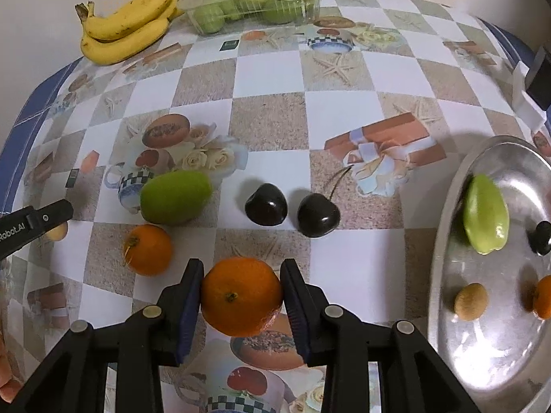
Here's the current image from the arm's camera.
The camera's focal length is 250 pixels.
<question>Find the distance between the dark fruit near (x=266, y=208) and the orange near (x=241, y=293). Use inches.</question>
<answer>2.5 inches</answer>
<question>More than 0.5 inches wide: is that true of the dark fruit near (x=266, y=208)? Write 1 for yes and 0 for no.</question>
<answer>1</answer>
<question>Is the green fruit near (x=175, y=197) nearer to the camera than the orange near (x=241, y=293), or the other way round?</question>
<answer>the orange</answer>
